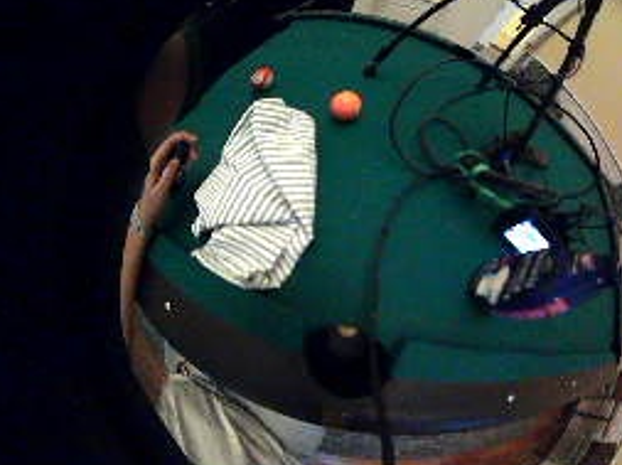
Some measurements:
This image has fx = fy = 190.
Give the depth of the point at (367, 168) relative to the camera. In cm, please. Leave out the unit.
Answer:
31.9
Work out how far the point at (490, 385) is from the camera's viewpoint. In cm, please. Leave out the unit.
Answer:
14.4
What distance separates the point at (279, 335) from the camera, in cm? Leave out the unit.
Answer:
24.1
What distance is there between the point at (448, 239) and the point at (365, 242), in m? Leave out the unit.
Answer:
0.148
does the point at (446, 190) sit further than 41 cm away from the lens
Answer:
nope
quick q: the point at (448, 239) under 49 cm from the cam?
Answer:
yep
